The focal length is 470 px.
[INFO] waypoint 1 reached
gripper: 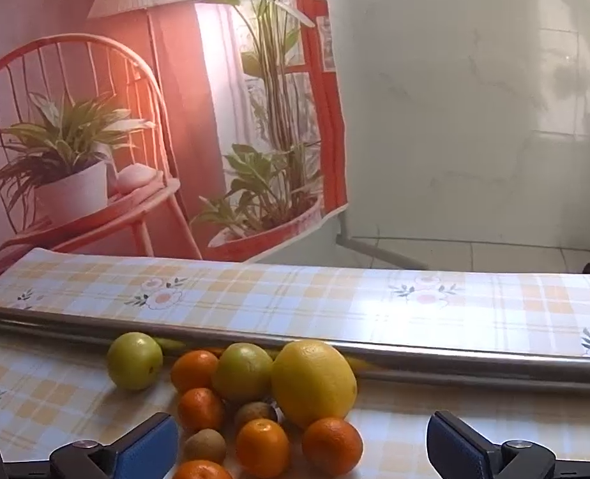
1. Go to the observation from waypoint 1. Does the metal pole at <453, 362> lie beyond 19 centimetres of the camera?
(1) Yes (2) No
1
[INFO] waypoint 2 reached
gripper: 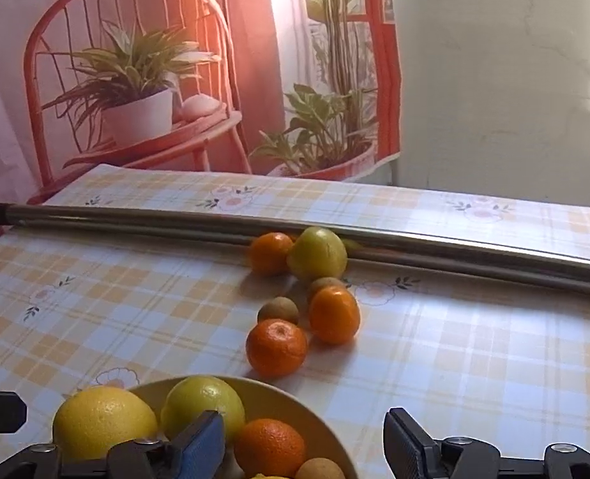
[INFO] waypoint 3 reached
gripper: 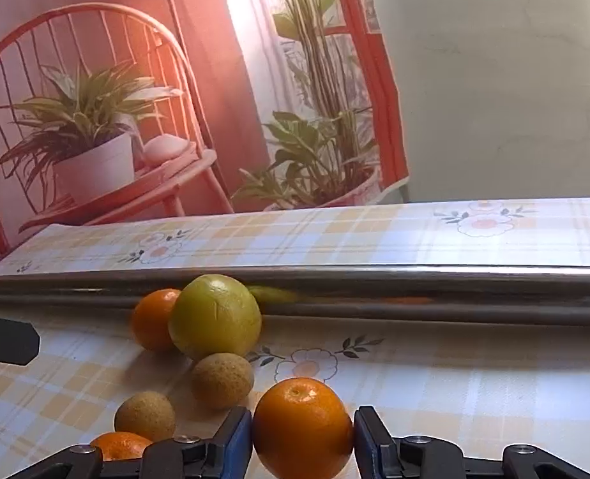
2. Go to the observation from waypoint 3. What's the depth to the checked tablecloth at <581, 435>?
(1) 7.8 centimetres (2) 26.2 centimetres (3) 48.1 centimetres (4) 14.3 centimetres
4
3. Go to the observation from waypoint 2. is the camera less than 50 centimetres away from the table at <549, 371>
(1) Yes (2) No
1
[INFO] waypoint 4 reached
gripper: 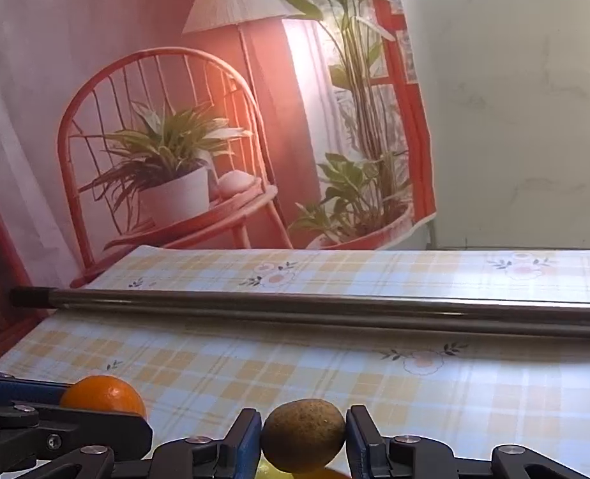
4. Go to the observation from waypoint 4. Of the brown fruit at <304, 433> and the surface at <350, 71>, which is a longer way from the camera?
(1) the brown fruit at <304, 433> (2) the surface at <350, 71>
2
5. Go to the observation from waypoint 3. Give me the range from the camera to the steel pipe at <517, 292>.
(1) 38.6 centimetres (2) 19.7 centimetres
2
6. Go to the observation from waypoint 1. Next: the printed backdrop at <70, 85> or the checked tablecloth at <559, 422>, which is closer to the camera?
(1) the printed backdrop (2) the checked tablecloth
2
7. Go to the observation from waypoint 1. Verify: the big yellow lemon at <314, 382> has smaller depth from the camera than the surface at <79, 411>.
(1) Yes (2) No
1
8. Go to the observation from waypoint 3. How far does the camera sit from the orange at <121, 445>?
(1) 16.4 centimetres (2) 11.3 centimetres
1
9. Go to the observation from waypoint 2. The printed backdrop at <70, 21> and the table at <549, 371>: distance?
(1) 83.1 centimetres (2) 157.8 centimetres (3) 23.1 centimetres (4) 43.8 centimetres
1
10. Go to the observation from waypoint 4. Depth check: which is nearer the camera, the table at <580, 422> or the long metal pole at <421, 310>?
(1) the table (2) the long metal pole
1
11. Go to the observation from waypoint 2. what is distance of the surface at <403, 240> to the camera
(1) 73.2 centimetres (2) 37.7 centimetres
2
